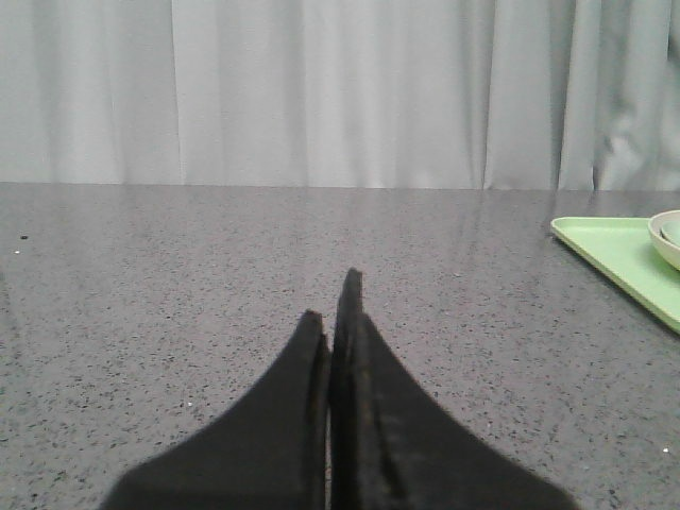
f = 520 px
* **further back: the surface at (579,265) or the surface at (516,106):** The surface at (516,106).
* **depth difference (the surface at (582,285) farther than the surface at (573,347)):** 10 cm.
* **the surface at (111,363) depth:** 31 cm.
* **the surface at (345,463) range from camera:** 8 cm.
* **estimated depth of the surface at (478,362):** 32 cm.
